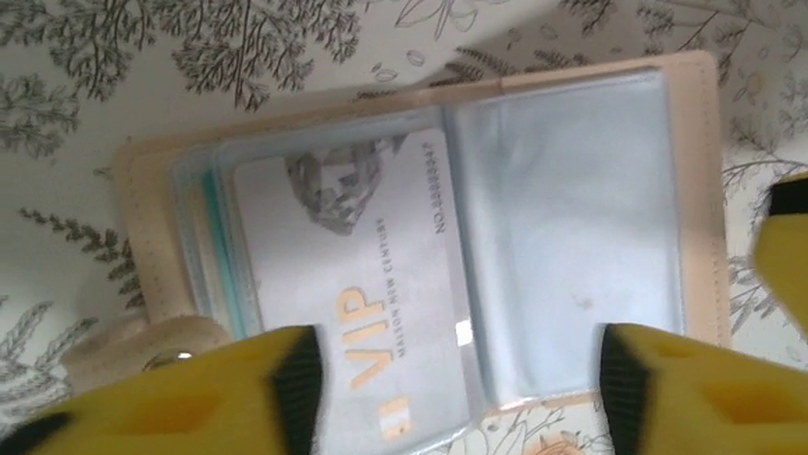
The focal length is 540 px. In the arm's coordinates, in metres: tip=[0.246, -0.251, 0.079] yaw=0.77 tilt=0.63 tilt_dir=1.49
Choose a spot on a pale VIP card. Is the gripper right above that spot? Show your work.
Pale VIP card: pixel (355, 297)
Spot straight below the gripper: (360, 275)
Error right in the picture ≈ -0.001 m
Error up in the picture ≈ -0.006 m
Picture right, in the arm's axes = (cos(yaw), sin(yaw)) = (cos(0.77), sin(0.77)) = (0.718, 0.696)
Picture up, in the arm's axes = (-sin(yaw), cos(yaw)) = (-0.696, 0.718)
Move = error right × picture right + error up × picture up = -0.001 × (0.718, 0.696) + (-0.006) × (-0.696, 0.718) = (0.003, -0.005) m
Goal = tip + move = (0.246, -0.251) + (0.003, -0.005) = (0.249, -0.256) m
Length of the move = √(0.003² + (-0.005)²) = 0.006 m
Lined up (within 0.02 m)? 0.006 < 0.02, so yes
